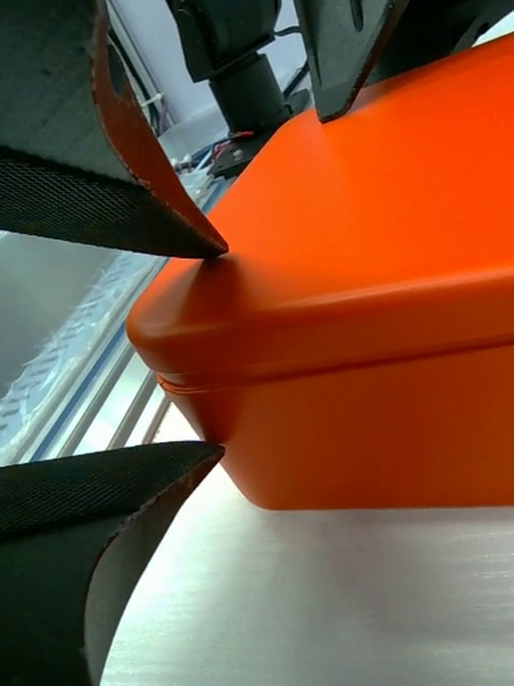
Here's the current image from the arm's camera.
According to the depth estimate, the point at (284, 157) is 19.7 cm from the camera.
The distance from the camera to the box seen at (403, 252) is 10.1 cm.
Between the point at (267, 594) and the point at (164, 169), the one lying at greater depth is the point at (267, 594).
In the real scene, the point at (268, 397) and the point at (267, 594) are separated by 5.7 cm, point to point.
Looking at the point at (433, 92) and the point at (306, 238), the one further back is the point at (433, 92).
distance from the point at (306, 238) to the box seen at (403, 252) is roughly 3.0 cm
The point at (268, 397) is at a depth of 11.7 cm.
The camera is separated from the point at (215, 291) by 12.1 cm.
